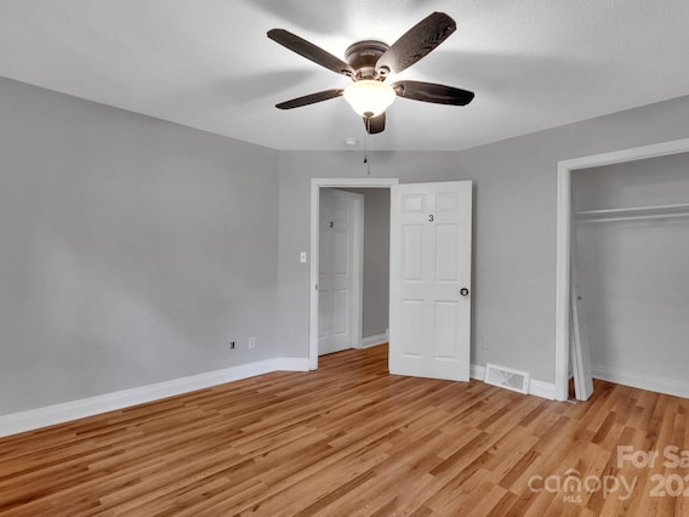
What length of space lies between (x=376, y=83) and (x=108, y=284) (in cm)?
263

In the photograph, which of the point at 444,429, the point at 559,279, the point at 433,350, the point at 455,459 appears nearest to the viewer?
the point at 455,459

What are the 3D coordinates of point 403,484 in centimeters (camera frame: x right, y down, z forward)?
(34, 129, 197)

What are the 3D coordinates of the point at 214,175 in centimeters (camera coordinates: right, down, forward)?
(-130, -83, 353)

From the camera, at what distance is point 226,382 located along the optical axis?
357 cm

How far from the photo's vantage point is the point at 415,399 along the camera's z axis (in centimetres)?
315

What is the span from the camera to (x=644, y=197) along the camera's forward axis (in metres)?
3.43

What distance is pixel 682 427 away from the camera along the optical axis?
2.60 m

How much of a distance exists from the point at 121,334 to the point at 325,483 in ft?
6.95

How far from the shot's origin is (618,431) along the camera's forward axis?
2554mm

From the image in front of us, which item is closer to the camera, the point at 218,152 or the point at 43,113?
the point at 43,113

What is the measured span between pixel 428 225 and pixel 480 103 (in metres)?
1.33

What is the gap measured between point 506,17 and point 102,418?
381 cm

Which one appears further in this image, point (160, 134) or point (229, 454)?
point (160, 134)

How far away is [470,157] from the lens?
12.4ft

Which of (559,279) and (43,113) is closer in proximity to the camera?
(43,113)

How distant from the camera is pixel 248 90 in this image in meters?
2.57

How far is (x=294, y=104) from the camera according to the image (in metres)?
2.18

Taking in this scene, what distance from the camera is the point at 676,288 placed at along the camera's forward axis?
3286mm

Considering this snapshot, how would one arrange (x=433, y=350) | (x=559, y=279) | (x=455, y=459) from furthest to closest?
(x=433, y=350) → (x=559, y=279) → (x=455, y=459)

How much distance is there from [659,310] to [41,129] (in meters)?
5.62

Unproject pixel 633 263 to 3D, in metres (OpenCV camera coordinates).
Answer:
(3.00, 0.06, 3.52)

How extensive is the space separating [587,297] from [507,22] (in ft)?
10.7
